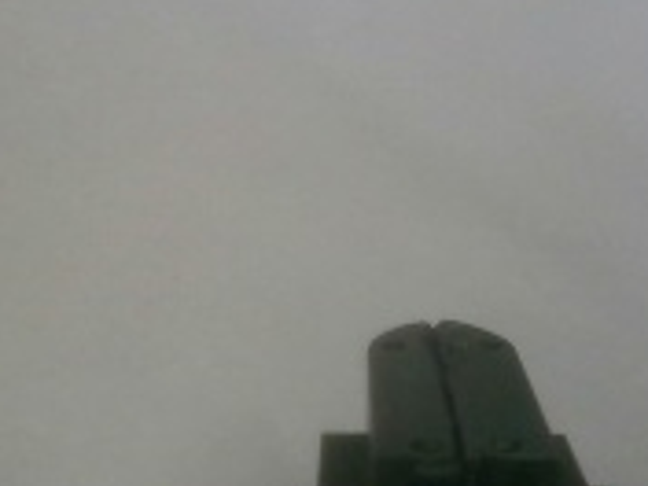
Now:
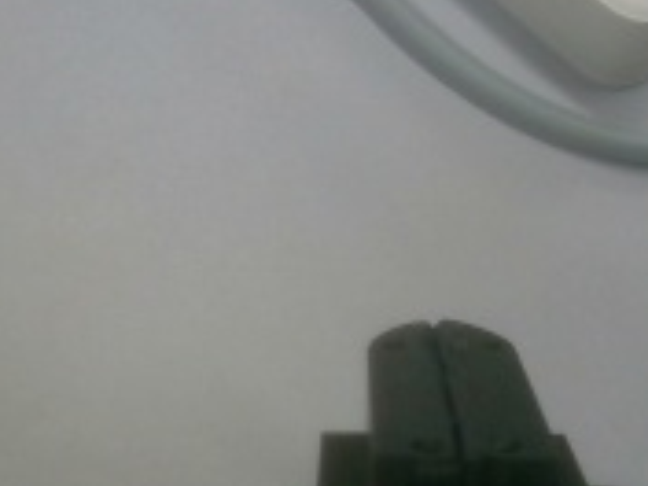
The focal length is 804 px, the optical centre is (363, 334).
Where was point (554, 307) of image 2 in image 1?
[600, 66]
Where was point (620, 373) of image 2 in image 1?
out of view
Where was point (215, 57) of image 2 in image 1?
out of view
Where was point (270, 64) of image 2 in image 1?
out of view
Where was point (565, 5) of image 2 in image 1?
out of view
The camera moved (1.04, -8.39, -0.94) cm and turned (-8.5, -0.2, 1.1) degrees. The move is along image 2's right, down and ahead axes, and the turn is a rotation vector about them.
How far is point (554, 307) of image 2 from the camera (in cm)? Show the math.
Same point in image 1: (600, 66)
Lens distortion: small
Without the rotation = (600, 66) rotated by (8.5, 0.2, -1.1) degrees = (612, -80)
Parallax in y = -80 - 307 = -387 px
Pixels from centre = -80 - 334 = -414 px
Depth = (focal length · move down - pixels from centre · move ahead) / parallax = (804 · (-8.39) - (-414) · (-0.94)) / (-387) = (-6745.56 - 389.16) / (-387) = -7134.72 / (-387) = 18.4 cm
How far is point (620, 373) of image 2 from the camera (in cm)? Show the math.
Same point in image 1: out of view, so can't triangulate
Estimated depth ≈ 17.9 cm
